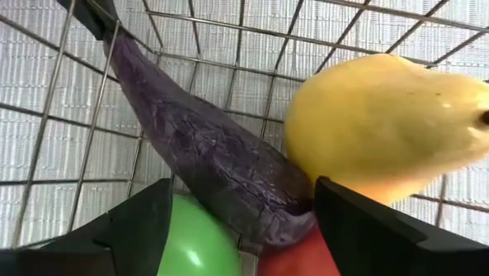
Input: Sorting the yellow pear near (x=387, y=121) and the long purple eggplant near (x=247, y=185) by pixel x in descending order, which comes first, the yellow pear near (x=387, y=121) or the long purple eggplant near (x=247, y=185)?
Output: The yellow pear
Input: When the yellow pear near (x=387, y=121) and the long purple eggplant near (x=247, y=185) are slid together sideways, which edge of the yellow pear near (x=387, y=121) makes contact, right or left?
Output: Left
